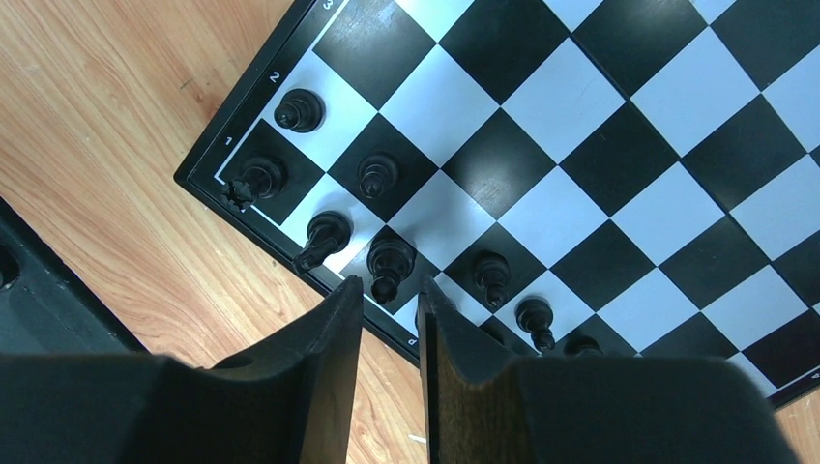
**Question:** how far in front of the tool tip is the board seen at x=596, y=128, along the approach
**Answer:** 4.5 cm

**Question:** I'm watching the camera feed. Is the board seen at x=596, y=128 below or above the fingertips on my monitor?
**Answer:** above

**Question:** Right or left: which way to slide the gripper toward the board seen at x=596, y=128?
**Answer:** right

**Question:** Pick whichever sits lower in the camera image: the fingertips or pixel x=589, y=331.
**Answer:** pixel x=589, y=331

